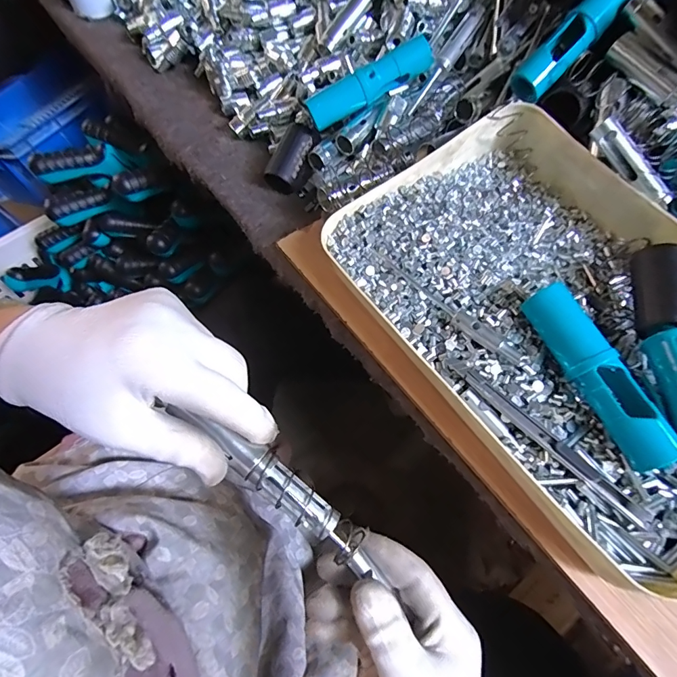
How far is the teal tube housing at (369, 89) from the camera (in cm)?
38.7
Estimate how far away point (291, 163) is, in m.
0.41
